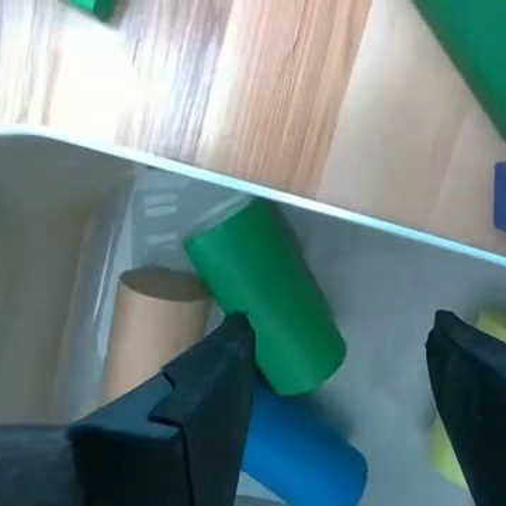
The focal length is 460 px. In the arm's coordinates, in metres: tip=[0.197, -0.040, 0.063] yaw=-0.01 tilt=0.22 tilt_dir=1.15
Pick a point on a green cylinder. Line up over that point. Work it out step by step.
Green cylinder: at (255, 273)
Where the gripper would land: (317, 296)
Offset right in the picture: about -0.020 m
Offset up in the picture: about 0.010 m
Picture right, in the arm's axes = (cos(yaw), sin(yaw)) = (cos(-0.01), sin(-0.01)) = (1.000, -0.010)
Picture up, in the arm's axes = (-sin(yaw), cos(yaw)) = (0.010, 1.000)
Move = offset right * picture right + offset up * picture up = -0.020 * (1.000, -0.010) + 0.010 * (0.010, 1.000) = (-0.020, 0.010) m
Goal = tip + move = (0.197, -0.040) + (-0.020, 0.010) = (0.177, -0.030) m
Length of the move = sqrt((-0.020)^2 + 0.010^2) = 0.022 m
Lined up already (within 0.02 m)? 0.022 >= 0.02, so no
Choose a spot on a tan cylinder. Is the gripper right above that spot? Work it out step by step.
Tan cylinder: at (163, 300)
Where the gripper would land: (317, 296)
Offset right in the picture: about -0.048 m
Offset up in the picture: about 0.003 m
Picture right, in the arm's axes = (cos(yaw), sin(yaw)) = (cos(-0.01), sin(-0.01)) = (1.000, -0.010)
Picture up, in the arm's axes = (-sin(yaw), cos(yaw)) = (0.010, 1.000)
Move = offset right * picture right + offset up * picture up = -0.048 * (1.000, -0.010) + 0.003 * (0.010, 1.000) = (-0.048, 0.003) m
Goal = tip + move = (0.197, -0.040) + (-0.048, 0.003) = (0.149, -0.037) m
Length of the move = sqrt((-0.048)^2 + 0.003^2) = 0.048 m
Lined up (within 0.02 m)? 0.048 >= 0.02, so no
